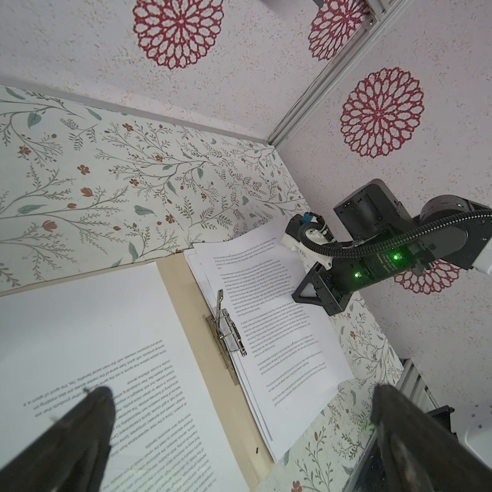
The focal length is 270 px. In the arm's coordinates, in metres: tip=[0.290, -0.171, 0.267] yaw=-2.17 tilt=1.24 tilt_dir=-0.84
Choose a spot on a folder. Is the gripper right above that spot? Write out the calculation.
Folder: at (204, 337)
Going straight down, the gripper lands at: (82, 461)
Offset right in the picture ≈ 0.114 m
Offset up in the picture ≈ 0.138 m
Picture right, in the arm's axes = (cos(yaw), sin(yaw)) = (cos(-2.17), sin(-2.17)) = (-0.564, -0.826)
Picture up, in the arm's axes = (-sin(yaw), cos(yaw)) = (0.826, -0.564)
Move = offset right × picture right + offset up × picture up = 0.114 × (-0.564, -0.826) + 0.138 × (0.826, -0.564) = (0.050, -0.172) m
New position = tip + move = (0.290, -0.171) + (0.050, -0.172) = (0.340, -0.343) m
Length of the move = √(0.050² + (-0.172)²) = 0.179 m
Lined up (within 0.02 m)? 0.179 ≥ 0.02, so no
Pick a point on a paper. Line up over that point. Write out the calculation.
Paper: at (294, 364)
Going straight down, the gripper lands at: (82, 461)
Offset right in the picture ≈ 0.292 m
Offset up in the picture ≈ 0.136 m
Picture right, in the arm's axes = (cos(yaw), sin(yaw)) = (cos(-2.17), sin(-2.17)) = (-0.564, -0.826)
Picture up, in the arm's axes = (-sin(yaw), cos(yaw)) = (0.826, -0.564)
Move = offset right × picture right + offset up × picture up = 0.292 × (-0.564, -0.826) + 0.136 × (0.826, -0.564) = (-0.052, -0.318) m
New position = tip + move = (0.290, -0.171) + (-0.052, -0.318) = (0.238, -0.489) m
Length of the move = √((-0.052)² + (-0.318)²) = 0.322 m
Lined up before the move (within 0.02 m)? 0.322 ≥ 0.02, so no
